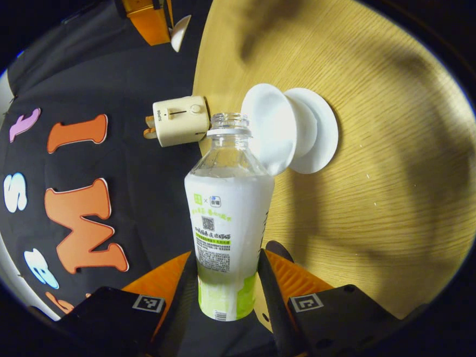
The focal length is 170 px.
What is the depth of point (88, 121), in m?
0.429
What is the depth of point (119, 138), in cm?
48.1
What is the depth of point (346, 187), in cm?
11.8
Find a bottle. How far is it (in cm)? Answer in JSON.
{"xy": [229, 181], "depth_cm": 8.9}
